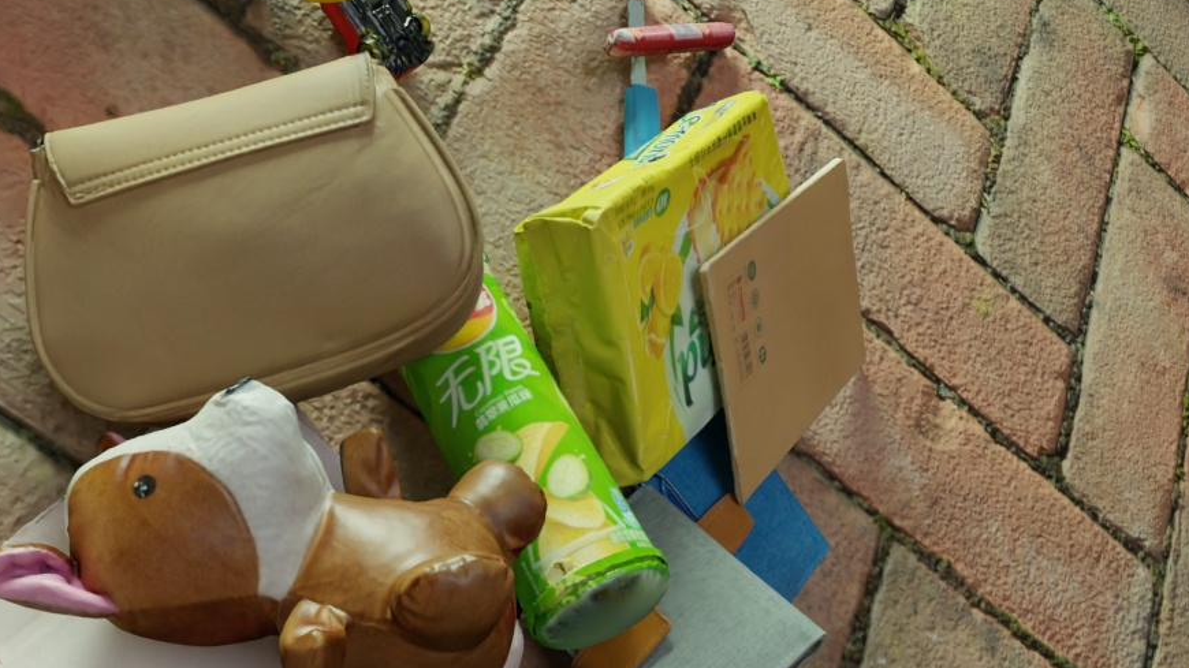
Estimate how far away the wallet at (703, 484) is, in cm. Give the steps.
Edges: (681, 449), (821, 563)
Physical size across the view: about 10.8 cm
Apparent size = sqrt((821 - 681)^2 + (563 - 449)^2) = 181 px
Focal length: about 1250 px
Depth = focal length * physical size / apparent size = 1250 * 10.8 / 181 = 74.6 cm
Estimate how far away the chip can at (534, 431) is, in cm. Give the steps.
Edges: (446, 340), (623, 633)
Physical size across the view: about 16.9 cm
Apparent size = sqrt((623 - 446)^2 + (633 - 340)^2) = 342 px
Depth = focal length * physical size / apparent size = 1250 * 16.9 / 342 = 61.8 cm
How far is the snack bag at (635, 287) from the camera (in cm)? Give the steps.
Edges: (537, 345), (790, 182)
Physical size across the view: about 17.3 cm
Apparent size = sqrt((790 - 537)^2 + (345 - 182)^2) = 301 px
Depth = focal length * physical size / apparent size = 1250 * 17.3 / 301 = 71.8 cm
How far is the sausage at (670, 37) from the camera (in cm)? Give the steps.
Edges: (605, 44), (735, 33)
Physical size across the view: about 8.8 cm
Apparent size = sqrt((735 - 605)^2 + (44 - 33)^2) = 130 px
Depth = focal length * physical size / apparent size = 1250 * 8.8 / 130 = 84.6 cm
